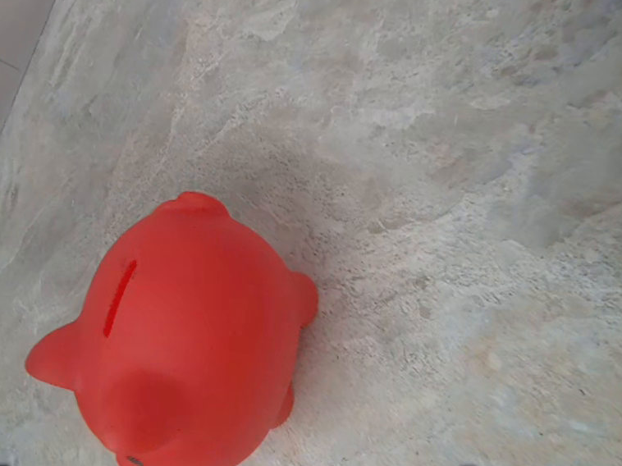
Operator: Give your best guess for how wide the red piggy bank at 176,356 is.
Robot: Around 104 millimeters across.
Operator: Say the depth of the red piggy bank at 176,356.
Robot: Its depth is about 223 millimeters.
